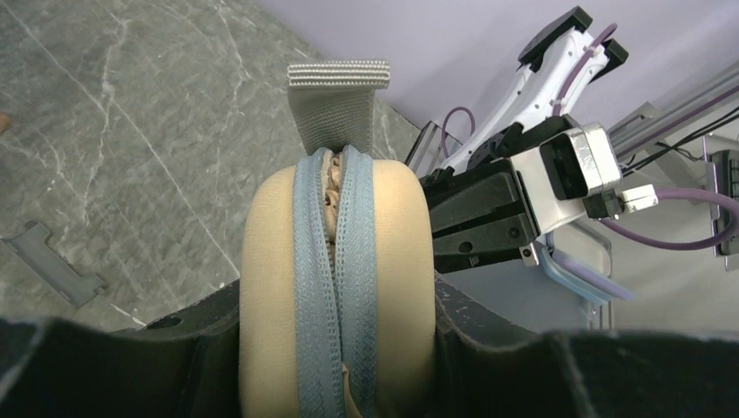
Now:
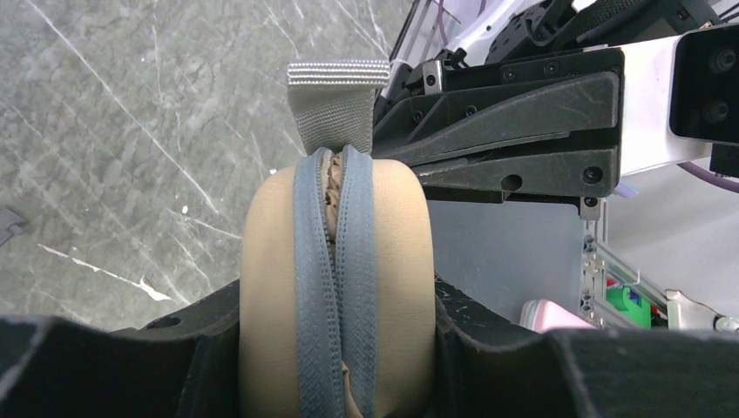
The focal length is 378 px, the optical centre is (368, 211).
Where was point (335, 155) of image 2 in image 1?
moved
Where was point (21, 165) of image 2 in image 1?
[111, 243]
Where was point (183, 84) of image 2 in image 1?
[233, 189]
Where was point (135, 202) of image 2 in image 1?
[185, 277]
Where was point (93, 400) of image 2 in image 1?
on the gripper
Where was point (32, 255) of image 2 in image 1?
[105, 312]
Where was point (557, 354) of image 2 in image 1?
on the gripper
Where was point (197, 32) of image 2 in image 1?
[249, 152]
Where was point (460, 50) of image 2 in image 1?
[449, 169]
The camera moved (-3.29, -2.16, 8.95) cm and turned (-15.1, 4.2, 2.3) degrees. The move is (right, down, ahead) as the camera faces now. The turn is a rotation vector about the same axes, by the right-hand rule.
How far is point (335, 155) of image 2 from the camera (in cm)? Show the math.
Match in image 1: it moved, so can't triangulate
Depth by eye ≈ 10.3 cm
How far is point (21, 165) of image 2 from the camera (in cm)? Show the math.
Match in image 1: (111, 243)
Lens distortion: small
Corrected for the turn = (111, 243) rotated by (15.1, -4.2, -2.3) degrees = (65, 153)
Parallax in x = 65 - 21 = 44 px
Pixels from centre = 65 - 368 = -303 px
Depth = (focal length · move right - pixels from centre · move ahead) / parallax = (378 · (-3.29) - (-303) · 8.95) / 44 = (-1243.62 - (-2711.85)) / 44 = 1468.23 / 44 = 33.4 cm
